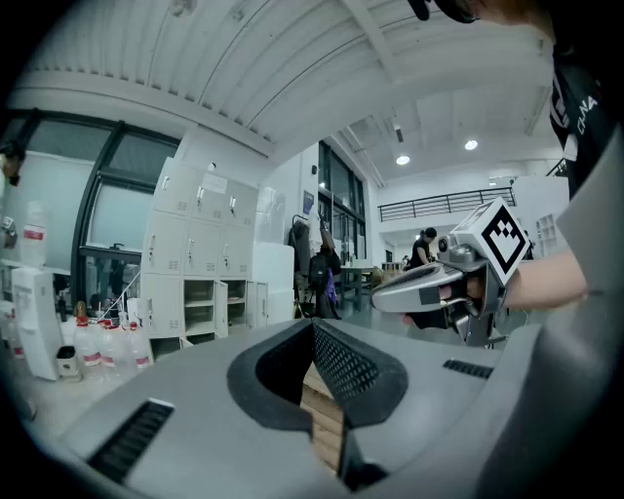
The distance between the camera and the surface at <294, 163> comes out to 2.6 m.
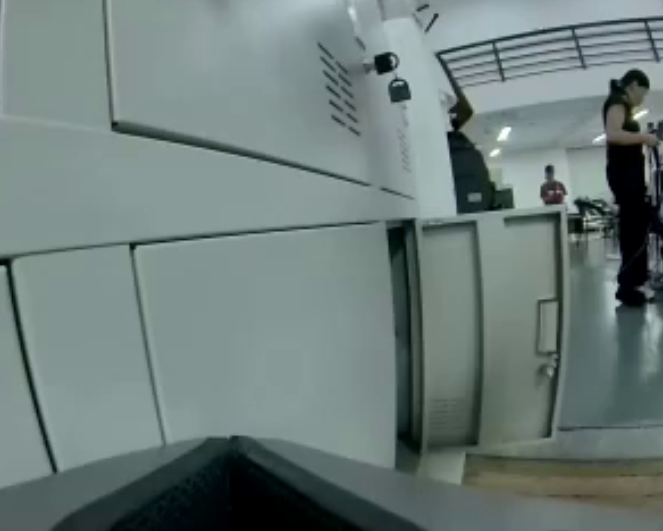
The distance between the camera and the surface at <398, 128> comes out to 0.5 m.
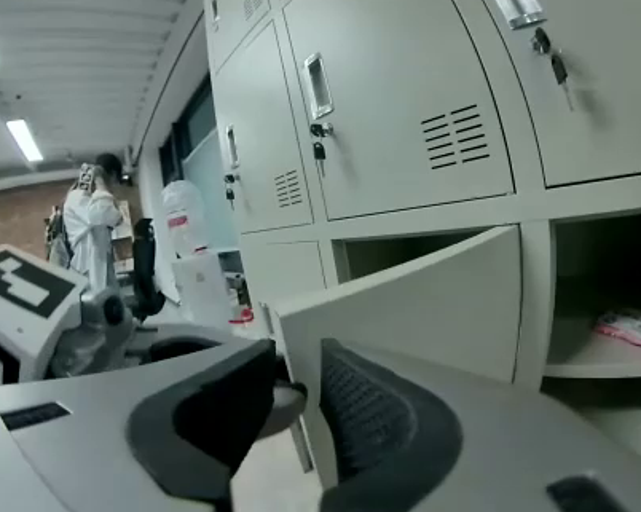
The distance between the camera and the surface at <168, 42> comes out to 1.5 m.
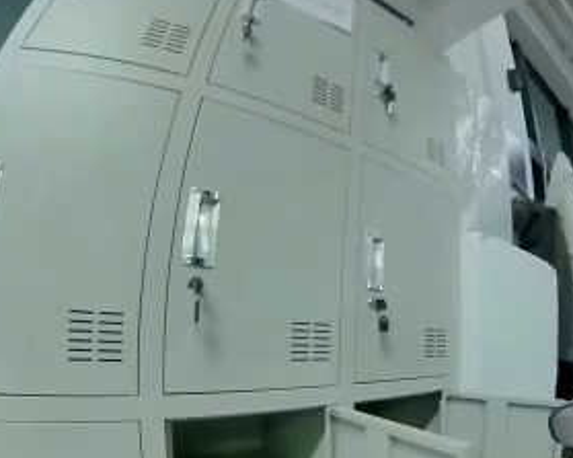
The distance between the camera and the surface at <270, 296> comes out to 0.5 m.
